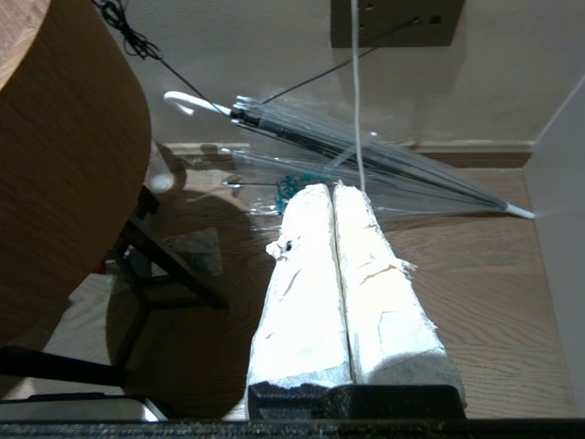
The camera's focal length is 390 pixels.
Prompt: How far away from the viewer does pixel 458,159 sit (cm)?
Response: Approximately 79.8 cm.

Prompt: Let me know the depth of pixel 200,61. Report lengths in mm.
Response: That's 621 mm.

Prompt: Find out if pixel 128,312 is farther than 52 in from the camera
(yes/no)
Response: No.

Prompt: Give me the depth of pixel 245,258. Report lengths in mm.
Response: That's 772 mm.

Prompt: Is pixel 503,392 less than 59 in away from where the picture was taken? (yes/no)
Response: Yes.

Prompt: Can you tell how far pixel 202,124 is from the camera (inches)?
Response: Roughly 29.7 in from the viewpoint.

